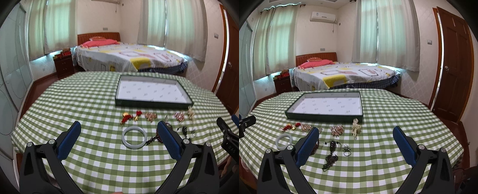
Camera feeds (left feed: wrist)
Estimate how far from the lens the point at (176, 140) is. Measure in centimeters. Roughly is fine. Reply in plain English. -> Somewhere near 7 cm.
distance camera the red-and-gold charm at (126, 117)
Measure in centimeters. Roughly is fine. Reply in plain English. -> 29 cm from the camera.
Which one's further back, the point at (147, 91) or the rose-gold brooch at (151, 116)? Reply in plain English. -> Probably the point at (147, 91).
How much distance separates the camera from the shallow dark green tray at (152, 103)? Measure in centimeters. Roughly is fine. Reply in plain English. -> I'd say 32 cm.
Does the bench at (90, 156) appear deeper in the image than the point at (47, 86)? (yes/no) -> no
